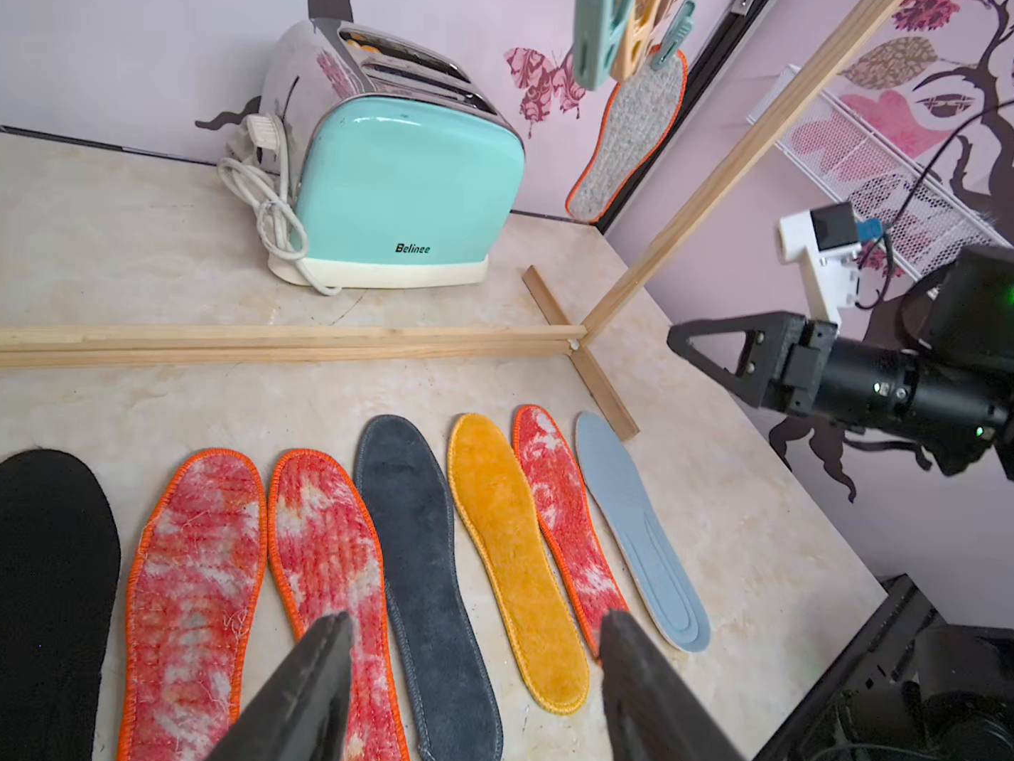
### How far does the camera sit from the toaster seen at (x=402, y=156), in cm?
approx. 43.1cm

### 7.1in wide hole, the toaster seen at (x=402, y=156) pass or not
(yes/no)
no

